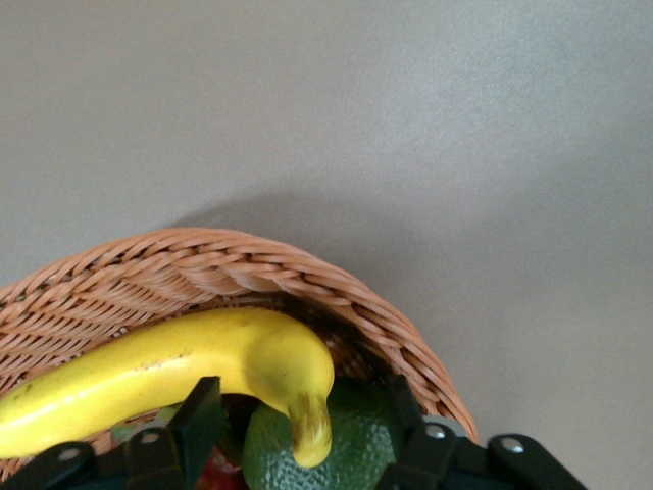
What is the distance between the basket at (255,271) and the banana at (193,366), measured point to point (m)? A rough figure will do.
Roughly 0.06 m.

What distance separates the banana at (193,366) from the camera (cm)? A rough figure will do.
Maybe 18 cm.

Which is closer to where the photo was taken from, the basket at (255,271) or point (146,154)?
Pretty sure it's the basket at (255,271).

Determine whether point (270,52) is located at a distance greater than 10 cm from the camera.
Yes

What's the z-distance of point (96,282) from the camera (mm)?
Somewhere near 183 mm.

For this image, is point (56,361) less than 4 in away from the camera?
No

